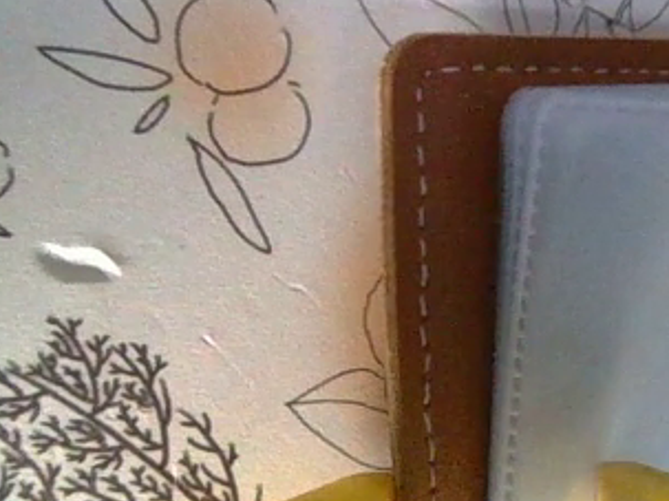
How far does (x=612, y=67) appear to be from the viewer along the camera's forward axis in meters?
0.091

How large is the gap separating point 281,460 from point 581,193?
0.042 m

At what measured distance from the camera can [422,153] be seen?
0.087 metres

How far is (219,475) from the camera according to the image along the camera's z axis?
0.093 metres

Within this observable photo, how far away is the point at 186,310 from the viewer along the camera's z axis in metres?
0.088

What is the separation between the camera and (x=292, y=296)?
9.0 centimetres

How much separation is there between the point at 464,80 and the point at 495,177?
11 mm

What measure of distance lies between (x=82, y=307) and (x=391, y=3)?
4.1 centimetres

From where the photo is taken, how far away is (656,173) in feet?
0.296

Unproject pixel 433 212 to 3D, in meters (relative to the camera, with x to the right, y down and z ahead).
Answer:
(0.010, -0.004, 0.089)

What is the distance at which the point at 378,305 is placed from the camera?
3.66 inches

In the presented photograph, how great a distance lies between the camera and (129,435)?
0.294 feet

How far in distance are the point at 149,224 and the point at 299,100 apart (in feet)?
0.060

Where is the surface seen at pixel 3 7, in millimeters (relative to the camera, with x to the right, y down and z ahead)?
(-28, -21, 77)

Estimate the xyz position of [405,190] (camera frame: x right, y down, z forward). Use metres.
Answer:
(0.007, -0.006, 0.088)

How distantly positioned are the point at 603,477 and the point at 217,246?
0.045 m

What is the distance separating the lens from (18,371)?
8.5cm
